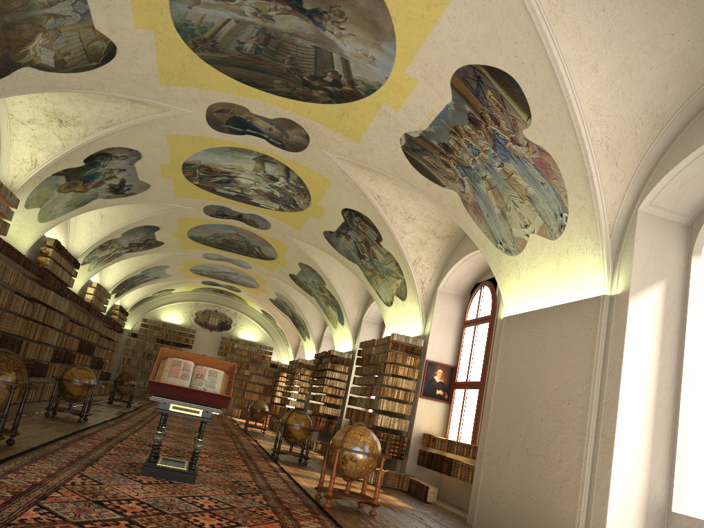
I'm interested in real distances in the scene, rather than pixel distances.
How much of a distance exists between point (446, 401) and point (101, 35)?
11469 millimetres

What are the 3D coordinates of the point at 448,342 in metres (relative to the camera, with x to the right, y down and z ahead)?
(2.58, 1.78, 16.30)

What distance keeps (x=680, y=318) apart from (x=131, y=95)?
11.0m

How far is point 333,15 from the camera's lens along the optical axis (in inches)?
377

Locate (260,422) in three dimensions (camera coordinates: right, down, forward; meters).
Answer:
(-5.84, 9.37, 39.06)

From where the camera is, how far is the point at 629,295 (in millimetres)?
8671

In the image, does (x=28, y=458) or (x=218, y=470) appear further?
(x=218, y=470)

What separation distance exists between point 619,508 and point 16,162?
14282 mm

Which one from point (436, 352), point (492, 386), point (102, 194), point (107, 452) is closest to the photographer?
point (107, 452)

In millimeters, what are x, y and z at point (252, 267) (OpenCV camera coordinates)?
(-4750, -435, 29143)

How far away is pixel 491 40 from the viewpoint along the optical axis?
856 centimetres

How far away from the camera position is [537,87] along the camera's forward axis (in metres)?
8.67

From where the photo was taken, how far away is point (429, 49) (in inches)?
370

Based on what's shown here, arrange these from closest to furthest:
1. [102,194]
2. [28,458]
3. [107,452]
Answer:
[28,458], [107,452], [102,194]

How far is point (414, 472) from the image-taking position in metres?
15.5

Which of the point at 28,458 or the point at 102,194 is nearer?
the point at 28,458

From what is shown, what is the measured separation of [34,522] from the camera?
18.0 ft

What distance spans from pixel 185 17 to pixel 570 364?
8435mm

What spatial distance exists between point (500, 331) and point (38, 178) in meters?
11.4

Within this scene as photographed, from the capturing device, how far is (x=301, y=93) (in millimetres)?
12184

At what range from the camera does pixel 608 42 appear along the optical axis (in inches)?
307

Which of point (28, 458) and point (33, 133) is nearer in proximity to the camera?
point (28, 458)

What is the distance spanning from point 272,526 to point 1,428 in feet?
14.7
